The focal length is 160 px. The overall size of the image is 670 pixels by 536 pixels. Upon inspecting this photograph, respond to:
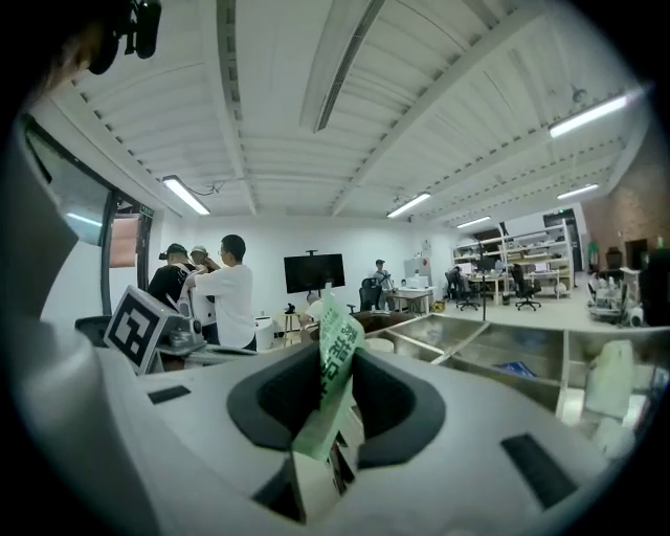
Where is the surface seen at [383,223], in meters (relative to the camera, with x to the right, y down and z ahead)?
(1.300, -1.136, 4.098)

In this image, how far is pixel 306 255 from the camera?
320.9 cm

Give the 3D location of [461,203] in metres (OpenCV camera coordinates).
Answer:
(3.100, -1.529, 3.148)

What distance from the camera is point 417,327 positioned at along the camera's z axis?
47.8cm

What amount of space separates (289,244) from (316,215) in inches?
37.38

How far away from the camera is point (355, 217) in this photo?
386.5 centimetres

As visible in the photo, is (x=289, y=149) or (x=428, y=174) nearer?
(x=289, y=149)

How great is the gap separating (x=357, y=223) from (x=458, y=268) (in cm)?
283.5

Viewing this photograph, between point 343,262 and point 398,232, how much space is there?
6.129ft

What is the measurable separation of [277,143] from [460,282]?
15.129 feet

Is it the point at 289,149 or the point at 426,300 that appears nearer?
the point at 289,149

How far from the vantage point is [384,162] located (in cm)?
207.3

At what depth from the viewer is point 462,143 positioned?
1.480 m

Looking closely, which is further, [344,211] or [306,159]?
[344,211]

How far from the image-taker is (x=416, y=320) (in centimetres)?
48.4

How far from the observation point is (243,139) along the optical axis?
1392 mm

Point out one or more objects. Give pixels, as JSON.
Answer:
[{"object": "thin pale-green printed plastic packet", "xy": [337, 351]}]

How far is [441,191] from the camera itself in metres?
2.591
